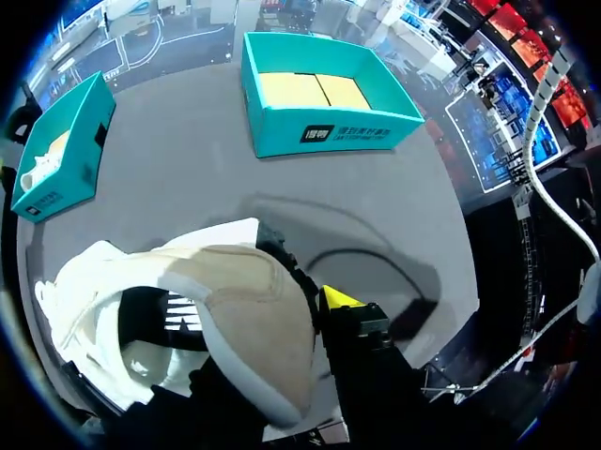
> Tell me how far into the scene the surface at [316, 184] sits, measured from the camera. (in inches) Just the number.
15.7
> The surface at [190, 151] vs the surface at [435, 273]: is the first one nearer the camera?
Yes.
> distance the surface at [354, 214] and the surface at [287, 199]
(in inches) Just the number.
5.6
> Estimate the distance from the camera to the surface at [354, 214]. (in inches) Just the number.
16.0
